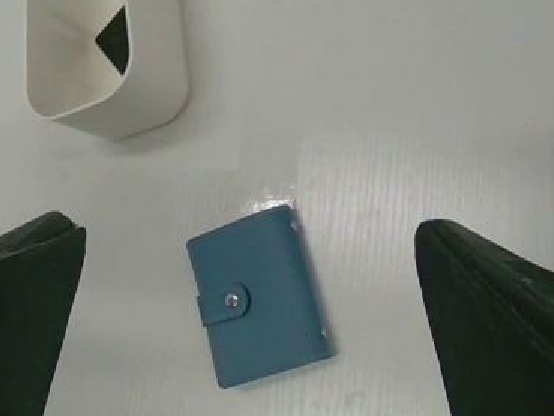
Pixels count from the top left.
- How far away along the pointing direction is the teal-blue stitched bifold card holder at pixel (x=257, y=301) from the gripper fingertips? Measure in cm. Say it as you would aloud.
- ten centimetres
